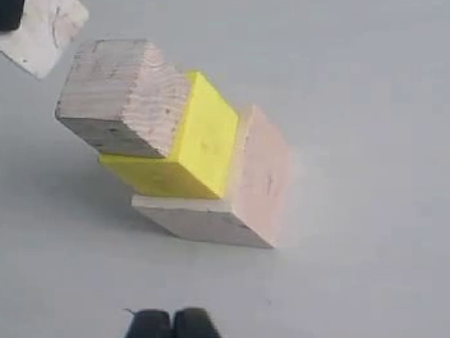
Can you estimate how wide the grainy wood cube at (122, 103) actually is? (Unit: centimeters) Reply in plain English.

Approximately 6.8 cm.

